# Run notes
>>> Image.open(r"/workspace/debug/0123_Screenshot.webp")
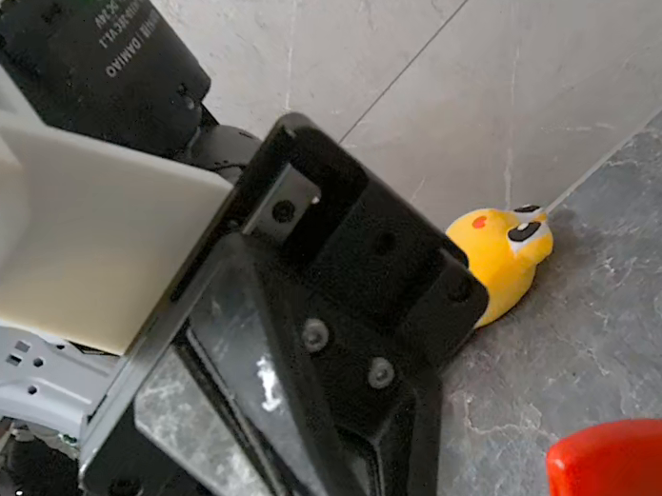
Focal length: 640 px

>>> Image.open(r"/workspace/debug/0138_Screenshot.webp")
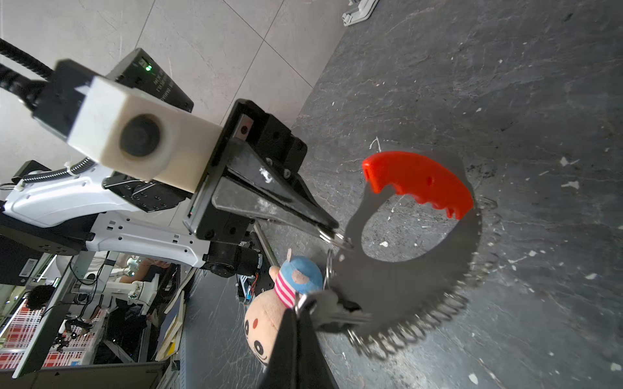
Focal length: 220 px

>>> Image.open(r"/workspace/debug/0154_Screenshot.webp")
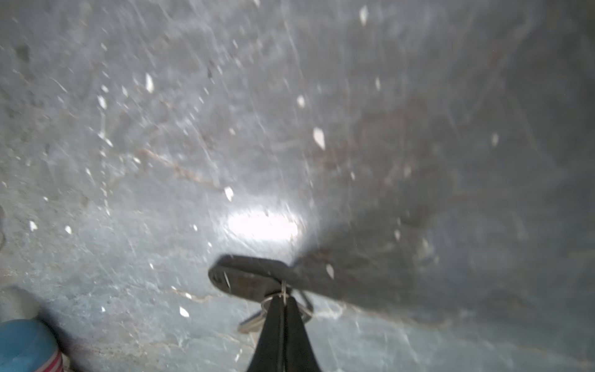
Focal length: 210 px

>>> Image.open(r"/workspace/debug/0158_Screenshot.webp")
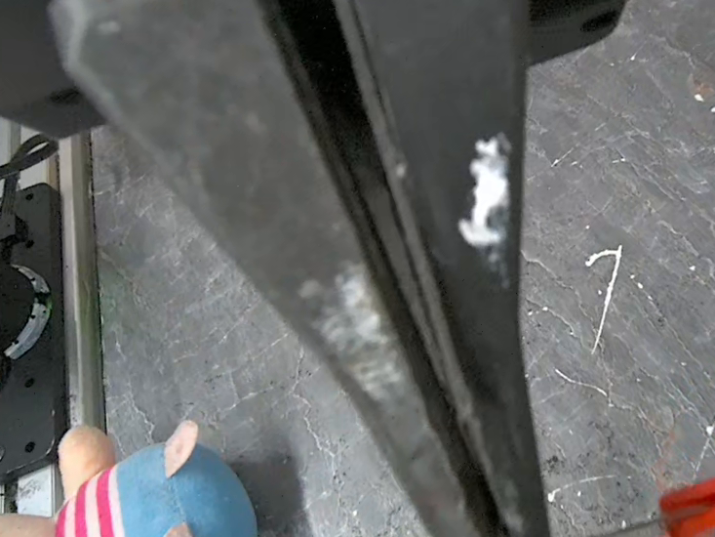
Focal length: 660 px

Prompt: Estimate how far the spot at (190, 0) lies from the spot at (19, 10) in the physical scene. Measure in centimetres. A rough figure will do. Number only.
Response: 2

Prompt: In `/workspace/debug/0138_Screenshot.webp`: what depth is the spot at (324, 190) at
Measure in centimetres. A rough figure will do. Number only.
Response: 48

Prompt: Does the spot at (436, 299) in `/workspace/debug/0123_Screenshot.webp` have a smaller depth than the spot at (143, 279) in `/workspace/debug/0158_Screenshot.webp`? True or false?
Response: true

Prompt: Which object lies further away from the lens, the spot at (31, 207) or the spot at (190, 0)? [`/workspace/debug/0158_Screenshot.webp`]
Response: spot at (31, 207)

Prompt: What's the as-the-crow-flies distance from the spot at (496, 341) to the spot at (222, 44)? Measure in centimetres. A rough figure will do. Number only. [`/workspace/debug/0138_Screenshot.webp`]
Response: 78

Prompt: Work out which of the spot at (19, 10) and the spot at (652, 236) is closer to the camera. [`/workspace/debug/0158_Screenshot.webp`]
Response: spot at (19, 10)

